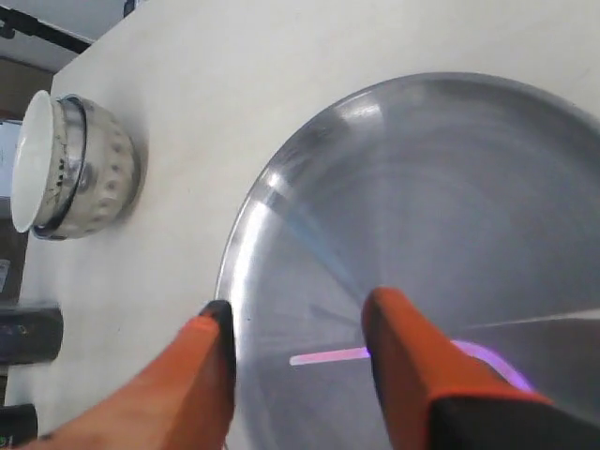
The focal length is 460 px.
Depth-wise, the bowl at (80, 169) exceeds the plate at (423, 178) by 157 mm.
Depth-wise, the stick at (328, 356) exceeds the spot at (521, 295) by 64 mm.
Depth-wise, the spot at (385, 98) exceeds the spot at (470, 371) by 167 mm.
